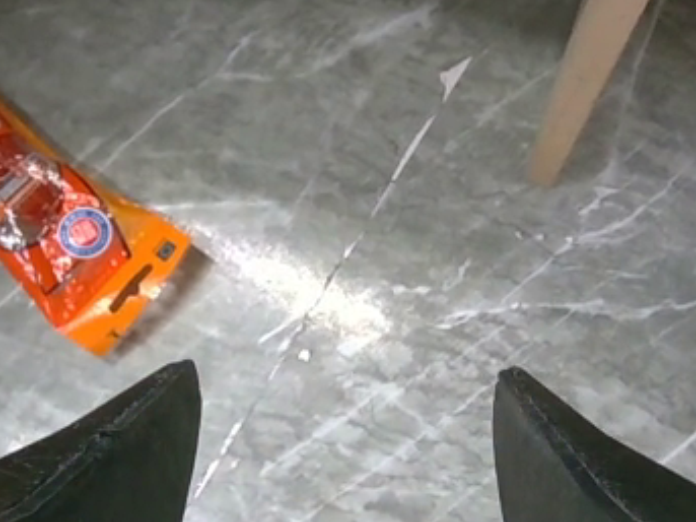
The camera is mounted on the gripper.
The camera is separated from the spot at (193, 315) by 39.9 centimetres.
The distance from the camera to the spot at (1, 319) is 40.8 centimetres.
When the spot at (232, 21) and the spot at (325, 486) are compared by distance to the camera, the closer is the spot at (325, 486).
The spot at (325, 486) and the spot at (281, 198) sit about 14.4 centimetres from each other.
